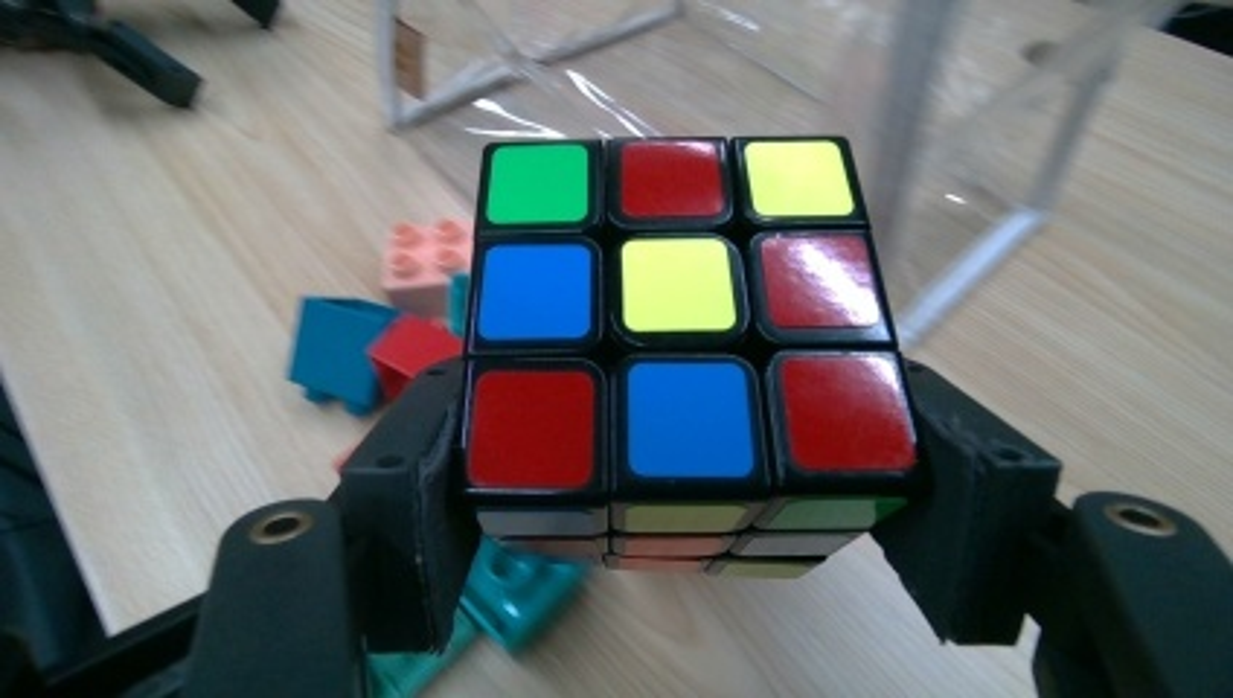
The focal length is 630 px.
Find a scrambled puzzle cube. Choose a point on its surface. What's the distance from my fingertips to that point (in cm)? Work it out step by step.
Where the fingertips would meet: pixel (665, 397), depth ≈ 11.2 cm
Scrambled puzzle cube: pixel (690, 431), depth ≈ 7.5 cm
Forward = object depth − fingertip depth = 7.5 − 11.2 = -3.7 cm
Right of the fingertips ≈ 0.0 cm
Down from the fingertips ≈ 0.1 cm
Distance = √(forward² + right² + down²) = √((-3.7)² + 0.0² + 0.1²) = 3.7 cm
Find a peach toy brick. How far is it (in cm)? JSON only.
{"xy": [426, 257], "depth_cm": 23.2}
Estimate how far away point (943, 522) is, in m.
0.072
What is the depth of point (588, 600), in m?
0.181
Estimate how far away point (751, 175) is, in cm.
9.2
